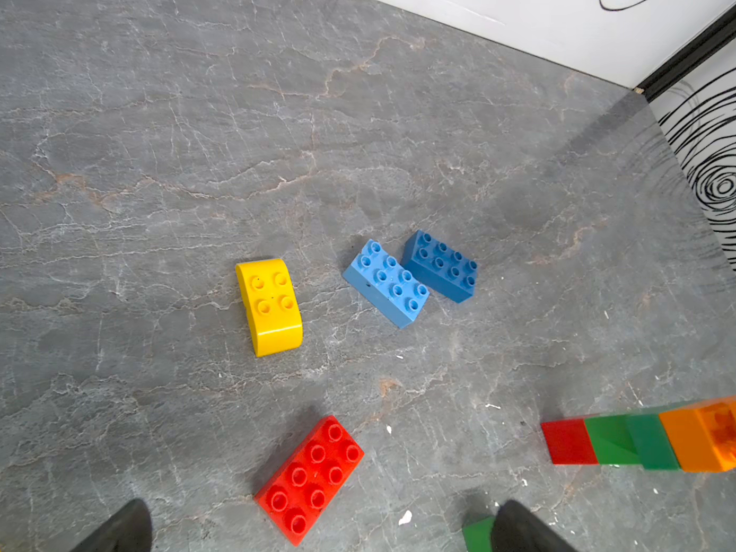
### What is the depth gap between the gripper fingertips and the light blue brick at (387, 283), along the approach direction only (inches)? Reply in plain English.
The approach depth from the fingertips to the light blue brick at (387, 283) is about 7.5 in.

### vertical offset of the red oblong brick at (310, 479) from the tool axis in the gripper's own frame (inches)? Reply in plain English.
The up/down move of the end effector in its own frame that lines it up with the red oblong brick at (310, 479) is 3.5 in down.

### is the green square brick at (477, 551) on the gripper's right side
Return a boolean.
True

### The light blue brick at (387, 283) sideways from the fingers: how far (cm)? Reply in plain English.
Laterally, the light blue brick at (387, 283) lies away from the gripper tips by 4.9 cm right.

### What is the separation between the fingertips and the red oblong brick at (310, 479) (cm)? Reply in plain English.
Right now, the red oblong brick at (310, 479) is 12.1 cm from the gripper tips.

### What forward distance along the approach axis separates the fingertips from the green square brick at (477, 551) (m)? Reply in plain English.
For the fingertips to be even with the green square brick at (477, 551), the arm must advance 0.083 m.

